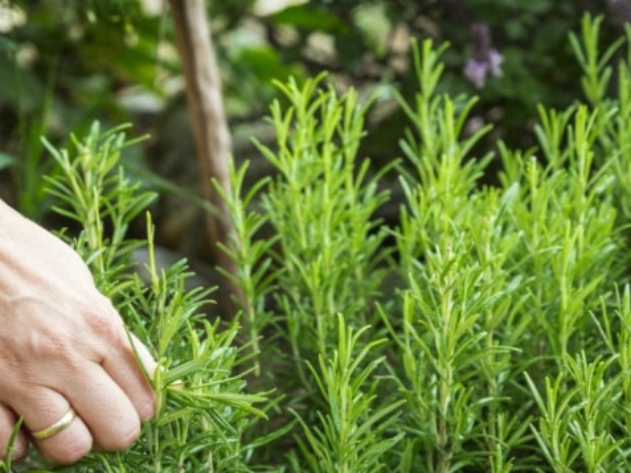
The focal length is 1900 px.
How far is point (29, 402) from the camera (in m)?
0.79
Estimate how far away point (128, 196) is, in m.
0.89
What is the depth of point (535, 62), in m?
1.31
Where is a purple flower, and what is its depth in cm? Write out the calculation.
Position in the image: (483, 57)
Endpoints: (482, 23), (482, 87)
Size in the image = 87 - 23 = 64 px
True size ~ 4.3 cm
Distance from the camera = focal length * true size / size in the image = 1900 * 4.3 / 64 = 127.7 cm
